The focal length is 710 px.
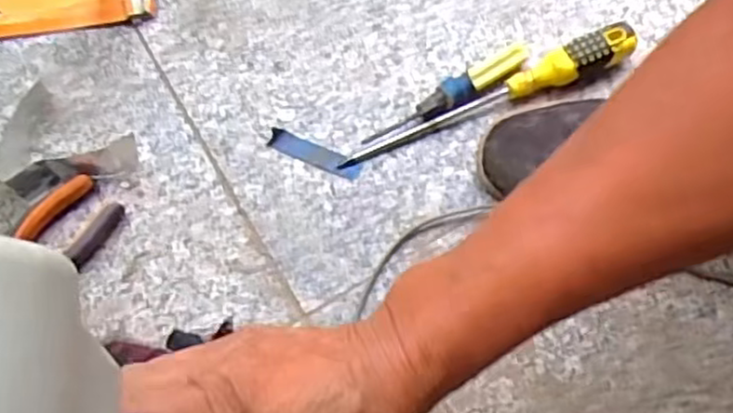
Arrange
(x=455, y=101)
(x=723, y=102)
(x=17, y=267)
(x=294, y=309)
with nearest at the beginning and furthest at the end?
(x=17, y=267) → (x=723, y=102) → (x=294, y=309) → (x=455, y=101)

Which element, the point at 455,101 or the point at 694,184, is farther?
the point at 455,101

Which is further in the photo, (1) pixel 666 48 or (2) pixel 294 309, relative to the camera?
(2) pixel 294 309

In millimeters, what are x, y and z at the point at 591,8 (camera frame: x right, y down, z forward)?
(187, -164, 592)

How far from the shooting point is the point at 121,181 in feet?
1.730

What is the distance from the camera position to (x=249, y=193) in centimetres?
52.8

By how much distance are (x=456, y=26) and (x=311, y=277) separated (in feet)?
0.793

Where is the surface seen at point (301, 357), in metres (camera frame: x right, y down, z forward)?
(-0.027, 0.063, 0.298)

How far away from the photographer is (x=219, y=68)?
56.6cm

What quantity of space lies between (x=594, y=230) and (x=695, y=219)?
0.119 ft

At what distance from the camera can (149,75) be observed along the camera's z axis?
1.845 ft

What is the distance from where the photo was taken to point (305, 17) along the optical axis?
1.927ft

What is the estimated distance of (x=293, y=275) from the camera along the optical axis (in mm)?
504

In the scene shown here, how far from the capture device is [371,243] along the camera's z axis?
0.513 metres

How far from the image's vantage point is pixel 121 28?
57.7 cm

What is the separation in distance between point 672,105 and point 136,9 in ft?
1.476

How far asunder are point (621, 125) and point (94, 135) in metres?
0.409

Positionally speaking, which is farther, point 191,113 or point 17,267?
point 191,113

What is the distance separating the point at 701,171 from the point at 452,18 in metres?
0.360

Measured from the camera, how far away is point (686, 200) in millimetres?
266

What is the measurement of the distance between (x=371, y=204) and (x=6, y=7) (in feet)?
1.097

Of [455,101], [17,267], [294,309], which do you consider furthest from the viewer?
[455,101]

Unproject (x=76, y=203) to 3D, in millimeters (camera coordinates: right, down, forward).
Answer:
(-211, -2, 519)
